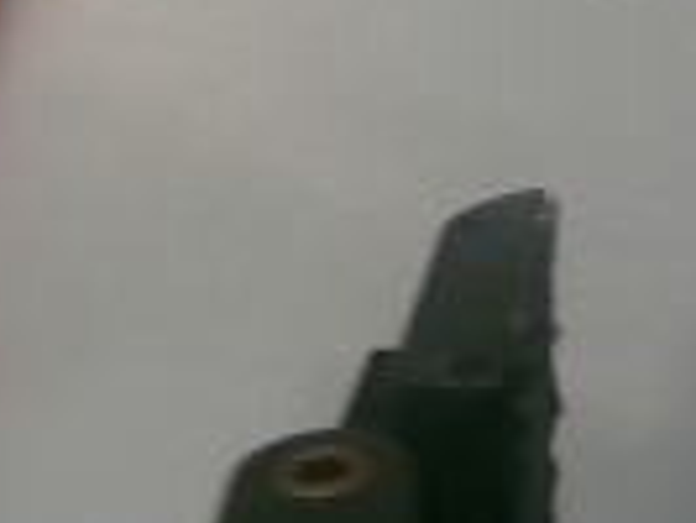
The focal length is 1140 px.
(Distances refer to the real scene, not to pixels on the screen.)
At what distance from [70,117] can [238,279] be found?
0.04 metres

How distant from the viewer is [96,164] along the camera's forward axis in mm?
153

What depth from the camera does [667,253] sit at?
126mm

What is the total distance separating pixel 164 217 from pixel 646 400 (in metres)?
0.06

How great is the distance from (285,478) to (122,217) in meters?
0.08

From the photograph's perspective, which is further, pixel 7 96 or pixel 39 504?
pixel 7 96

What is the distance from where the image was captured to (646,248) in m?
0.13

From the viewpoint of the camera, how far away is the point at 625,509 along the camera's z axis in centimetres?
11.3

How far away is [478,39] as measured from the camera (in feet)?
0.49

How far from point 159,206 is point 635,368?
0.204 ft

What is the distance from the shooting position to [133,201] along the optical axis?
14.9cm

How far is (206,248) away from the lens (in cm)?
14.2

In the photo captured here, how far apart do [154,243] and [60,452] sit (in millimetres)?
27

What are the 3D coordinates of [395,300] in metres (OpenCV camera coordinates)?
(0.006, 0.004, 0.132)

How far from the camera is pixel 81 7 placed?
16.9 cm

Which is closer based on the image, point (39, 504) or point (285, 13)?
point (39, 504)

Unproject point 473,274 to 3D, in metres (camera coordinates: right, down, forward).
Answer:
(0.010, 0.001, 0.086)

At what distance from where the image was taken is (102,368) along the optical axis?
137 millimetres

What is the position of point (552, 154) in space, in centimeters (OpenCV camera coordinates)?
(2.5, -1.3, 13.7)
